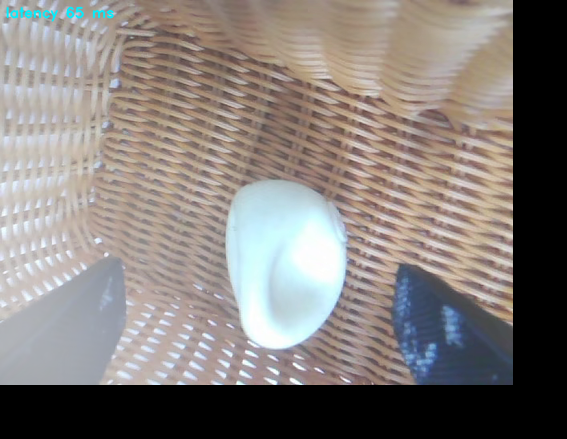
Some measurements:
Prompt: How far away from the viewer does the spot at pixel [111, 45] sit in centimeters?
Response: 19.4

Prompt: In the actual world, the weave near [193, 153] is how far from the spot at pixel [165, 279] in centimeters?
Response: 6.7

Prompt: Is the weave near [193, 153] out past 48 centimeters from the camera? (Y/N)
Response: N

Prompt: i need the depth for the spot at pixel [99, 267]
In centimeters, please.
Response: 10.9

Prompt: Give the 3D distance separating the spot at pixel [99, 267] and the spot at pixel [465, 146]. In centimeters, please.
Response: 14.0

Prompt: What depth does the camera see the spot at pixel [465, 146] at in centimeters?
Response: 16.4

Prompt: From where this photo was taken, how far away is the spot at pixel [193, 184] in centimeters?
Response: 19.8

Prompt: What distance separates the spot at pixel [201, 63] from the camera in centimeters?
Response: 18.9

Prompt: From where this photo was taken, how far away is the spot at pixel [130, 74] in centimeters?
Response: 19.8

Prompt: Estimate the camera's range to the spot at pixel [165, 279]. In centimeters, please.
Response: 21.1

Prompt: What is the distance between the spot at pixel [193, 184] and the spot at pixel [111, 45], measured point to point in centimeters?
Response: 7.5

